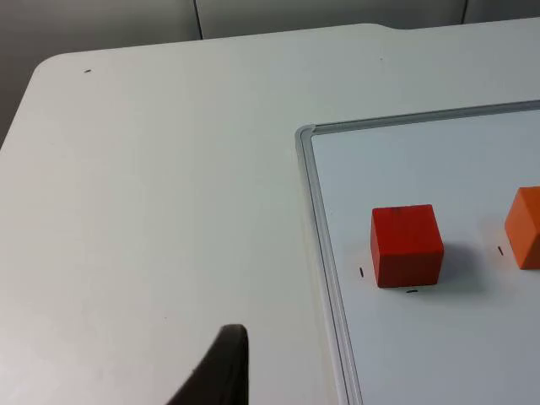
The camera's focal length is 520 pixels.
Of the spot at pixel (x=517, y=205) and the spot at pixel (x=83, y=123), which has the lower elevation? the spot at pixel (x=83, y=123)
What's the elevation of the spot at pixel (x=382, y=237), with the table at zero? approx. 6 cm
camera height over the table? approx. 39 cm
